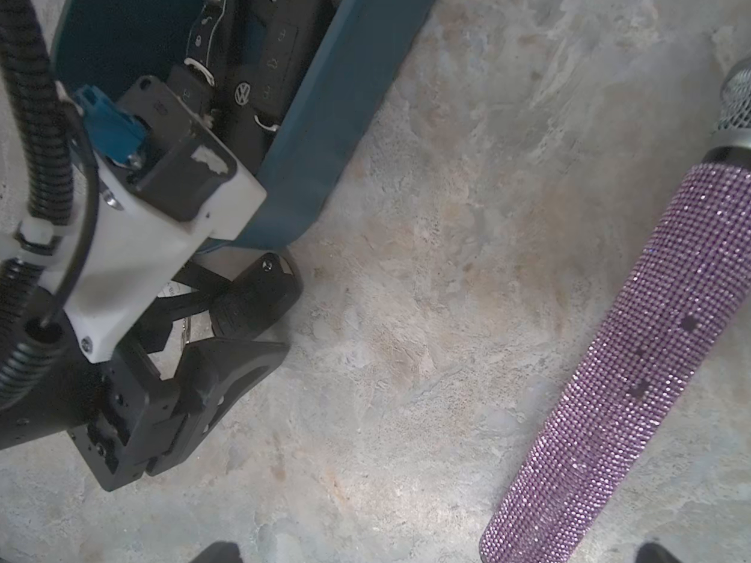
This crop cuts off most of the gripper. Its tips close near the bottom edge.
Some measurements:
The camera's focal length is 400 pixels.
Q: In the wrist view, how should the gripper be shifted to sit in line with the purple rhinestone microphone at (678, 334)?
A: Right by 91 millimetres, up by 16 millimetres
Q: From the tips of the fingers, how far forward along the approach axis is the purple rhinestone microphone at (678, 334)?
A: Approx. 73 millimetres
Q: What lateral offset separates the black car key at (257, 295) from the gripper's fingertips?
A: Left by 110 millimetres
